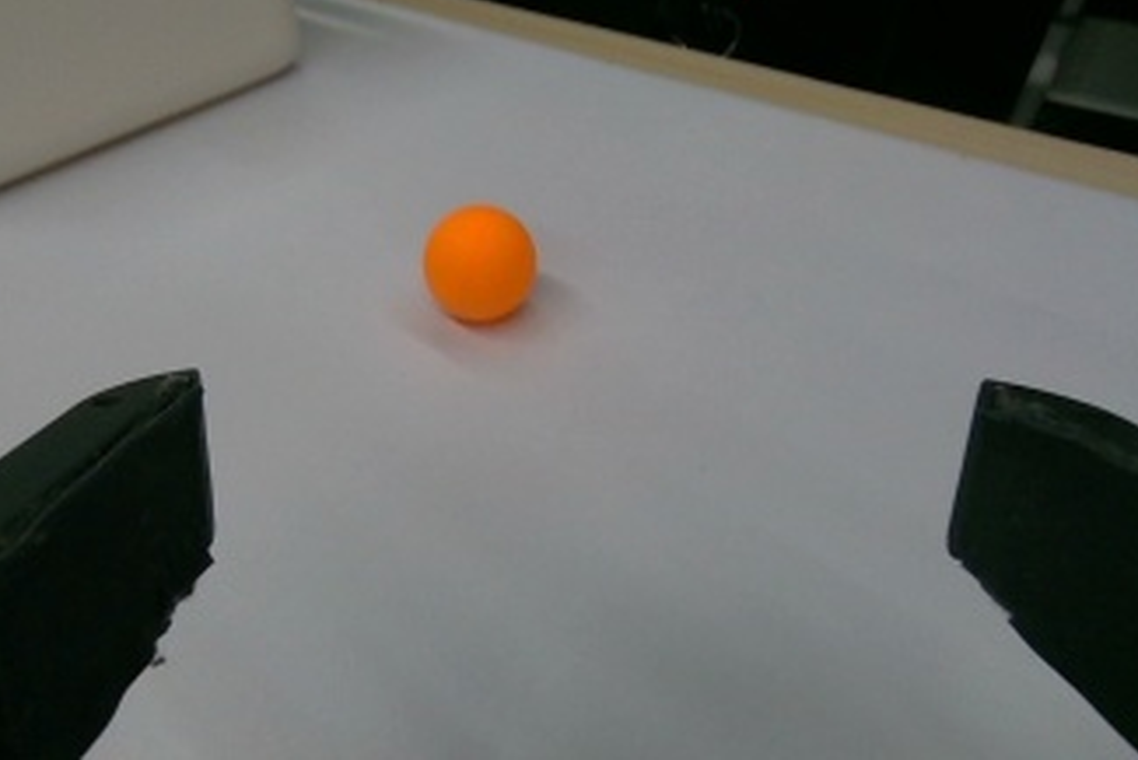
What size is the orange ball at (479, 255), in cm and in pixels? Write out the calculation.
True size ≈ 3.9 cm
Edge pixels: (479, 204), (479, 320)
Size in pixels = 320 - 204 = 116 px
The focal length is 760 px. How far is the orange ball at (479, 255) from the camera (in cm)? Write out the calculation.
Depth = focal length × true size / size in pixels = 760 × 3.9 / 116 = 25.6 cm
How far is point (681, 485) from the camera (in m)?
0.22
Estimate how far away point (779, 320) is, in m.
0.27
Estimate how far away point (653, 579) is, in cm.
19.5
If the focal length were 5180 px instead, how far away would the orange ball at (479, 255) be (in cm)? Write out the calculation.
Depth = focal length × true size / size in pixels = 5180 × 3.9 / 116 = 174.2 cm
